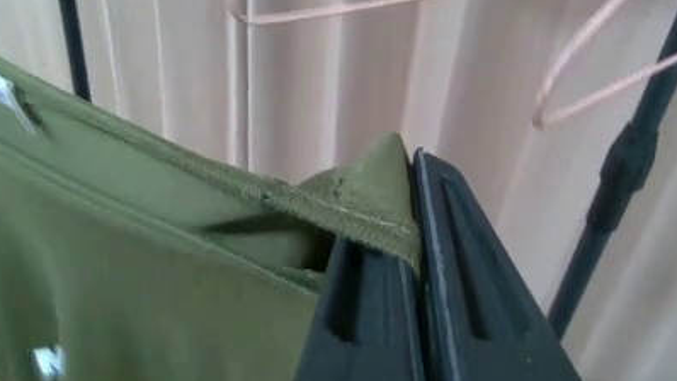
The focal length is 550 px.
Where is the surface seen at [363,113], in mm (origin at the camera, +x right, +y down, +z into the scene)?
(41, -121, 875)

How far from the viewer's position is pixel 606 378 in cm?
87.9

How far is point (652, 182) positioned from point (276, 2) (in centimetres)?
58.4

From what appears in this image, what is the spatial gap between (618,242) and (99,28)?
0.962m

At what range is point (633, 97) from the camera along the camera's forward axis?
65.0cm

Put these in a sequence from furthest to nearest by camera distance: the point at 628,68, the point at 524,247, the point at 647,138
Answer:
the point at 524,247 → the point at 628,68 → the point at 647,138

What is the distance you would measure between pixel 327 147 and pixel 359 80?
149mm

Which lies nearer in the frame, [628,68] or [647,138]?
[647,138]

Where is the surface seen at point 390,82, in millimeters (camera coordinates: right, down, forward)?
(77, -156, 807)

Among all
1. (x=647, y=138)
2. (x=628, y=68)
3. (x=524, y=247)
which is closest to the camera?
(x=647, y=138)

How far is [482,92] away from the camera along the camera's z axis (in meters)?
0.752

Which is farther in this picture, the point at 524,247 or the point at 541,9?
the point at 524,247

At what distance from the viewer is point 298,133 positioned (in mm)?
952

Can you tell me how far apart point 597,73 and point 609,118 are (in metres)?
0.060

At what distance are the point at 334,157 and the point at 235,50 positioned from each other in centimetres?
24.6

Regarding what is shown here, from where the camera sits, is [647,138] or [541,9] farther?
[541,9]

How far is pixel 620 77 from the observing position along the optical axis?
0.646m

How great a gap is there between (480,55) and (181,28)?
0.518m

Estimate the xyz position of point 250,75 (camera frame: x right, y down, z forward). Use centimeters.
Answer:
(-14.7, -19.5, 95.9)

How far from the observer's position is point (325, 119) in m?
0.923

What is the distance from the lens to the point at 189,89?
3.374ft

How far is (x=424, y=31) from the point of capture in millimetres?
743

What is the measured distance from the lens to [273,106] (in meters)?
0.962
